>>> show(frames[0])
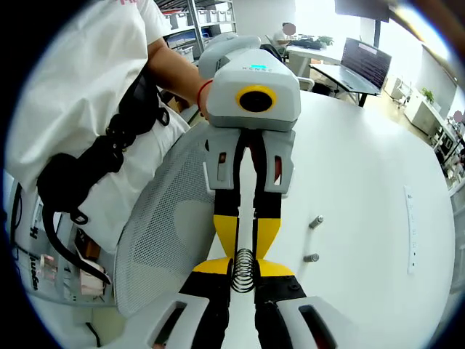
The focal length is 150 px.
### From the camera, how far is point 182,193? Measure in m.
about 0.317 m

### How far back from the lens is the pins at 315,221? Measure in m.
about 0.271 m

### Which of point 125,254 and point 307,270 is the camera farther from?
point 307,270

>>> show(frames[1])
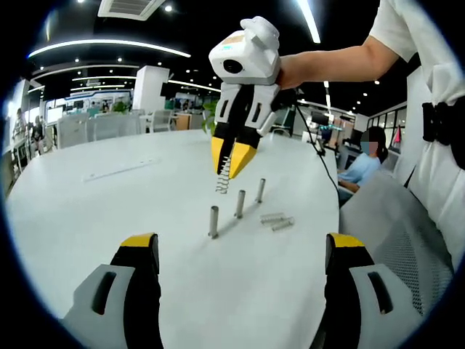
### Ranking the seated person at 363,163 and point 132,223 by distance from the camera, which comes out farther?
the seated person at 363,163

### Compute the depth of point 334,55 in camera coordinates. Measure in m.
about 0.164 m

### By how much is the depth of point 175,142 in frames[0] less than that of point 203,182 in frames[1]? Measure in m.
0.113 m

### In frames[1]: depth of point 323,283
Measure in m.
about 0.153 m

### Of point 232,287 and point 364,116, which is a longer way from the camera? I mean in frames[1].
point 364,116

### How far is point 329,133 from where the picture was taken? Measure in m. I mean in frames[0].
about 0.440 m

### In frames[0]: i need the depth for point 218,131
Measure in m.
about 0.137 m

